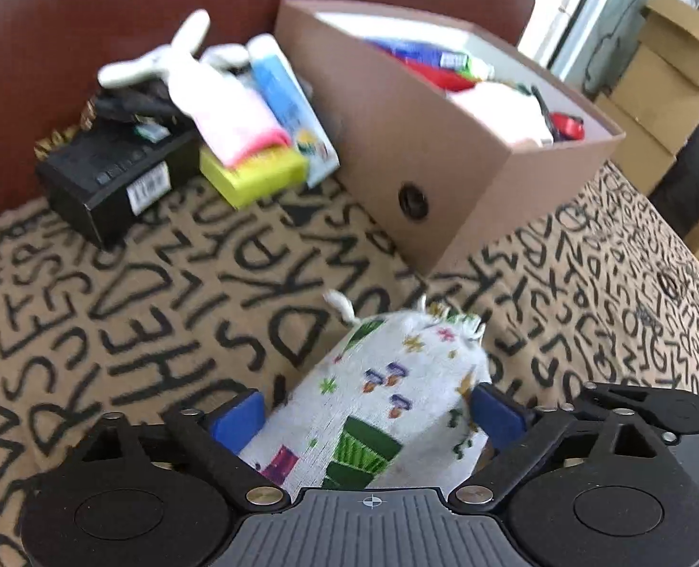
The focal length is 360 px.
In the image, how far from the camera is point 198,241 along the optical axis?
0.222 meters

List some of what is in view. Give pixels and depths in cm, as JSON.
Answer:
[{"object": "brown cardboard box", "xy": [450, 173], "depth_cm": 19.4}, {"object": "black box", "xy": [112, 183], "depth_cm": 18.4}, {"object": "yellow-green block", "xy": [255, 175], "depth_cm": 24.3}, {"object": "white drawstring pouch", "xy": [379, 403], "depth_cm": 13.0}, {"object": "blue packet", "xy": [284, 92], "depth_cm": 24.6}]

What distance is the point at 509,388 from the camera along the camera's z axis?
0.205 meters

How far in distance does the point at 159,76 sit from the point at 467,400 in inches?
11.36

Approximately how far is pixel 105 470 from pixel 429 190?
212mm

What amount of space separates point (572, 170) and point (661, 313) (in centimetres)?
23.3

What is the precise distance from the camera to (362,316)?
0.216 meters

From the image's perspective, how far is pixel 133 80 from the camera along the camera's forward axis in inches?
7.51

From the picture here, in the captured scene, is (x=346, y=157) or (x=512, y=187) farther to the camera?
(x=346, y=157)

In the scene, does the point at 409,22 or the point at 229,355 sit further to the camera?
the point at 409,22

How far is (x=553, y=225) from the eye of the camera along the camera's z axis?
0.338 m

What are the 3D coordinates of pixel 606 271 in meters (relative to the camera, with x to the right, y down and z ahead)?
(0.279, -0.018, 0.318)

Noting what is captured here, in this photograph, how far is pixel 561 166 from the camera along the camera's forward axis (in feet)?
0.727

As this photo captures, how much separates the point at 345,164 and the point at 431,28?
0.272 meters

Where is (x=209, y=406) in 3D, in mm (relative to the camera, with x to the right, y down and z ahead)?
(-71, 60, 161)

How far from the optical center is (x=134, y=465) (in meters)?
0.062

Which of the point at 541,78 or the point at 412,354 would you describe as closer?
the point at 412,354

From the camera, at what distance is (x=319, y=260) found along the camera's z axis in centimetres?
23.5
